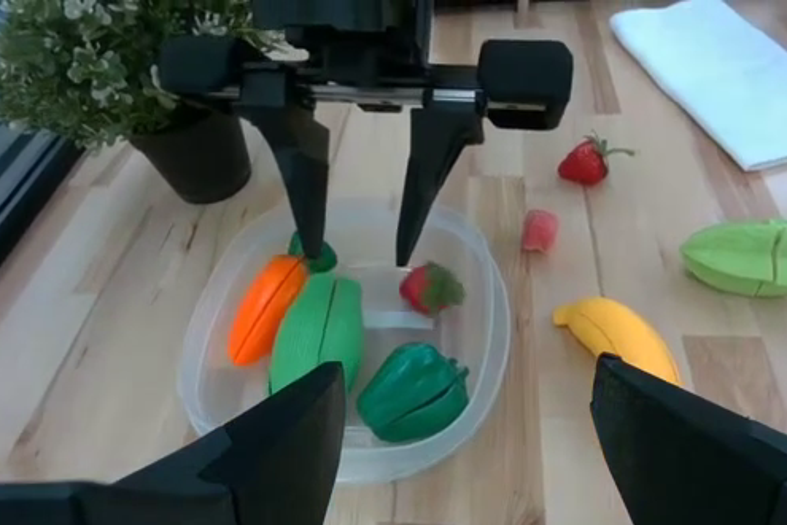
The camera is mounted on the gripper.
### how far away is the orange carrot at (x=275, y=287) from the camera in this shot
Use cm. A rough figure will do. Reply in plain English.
The orange carrot at (x=275, y=287) sits about 30 centimetres away.

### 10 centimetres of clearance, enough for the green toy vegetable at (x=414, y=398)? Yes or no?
yes

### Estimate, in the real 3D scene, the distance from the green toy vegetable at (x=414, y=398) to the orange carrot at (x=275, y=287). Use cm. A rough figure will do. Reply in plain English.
It's about 11 centimetres.

